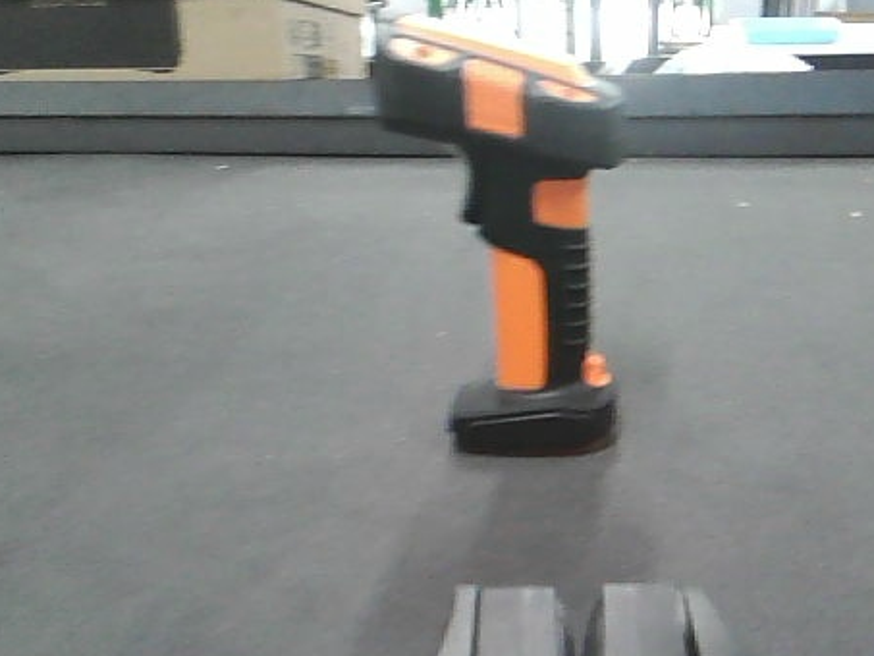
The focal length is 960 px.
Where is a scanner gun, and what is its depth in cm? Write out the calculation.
Position in the image: (527, 232)
Edge pixels: (493, 36), (508, 454)
Size in pixels = √((508 − 493)² + (454 − 36)²) = 418 px
True size ≈ 17.7 cm
Depth = focal length × true size / size in pixels = 960 × 17.7 / 418 = 40.7 cm
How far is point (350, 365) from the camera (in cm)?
53.1
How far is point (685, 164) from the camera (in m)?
0.926
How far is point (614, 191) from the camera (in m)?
0.847
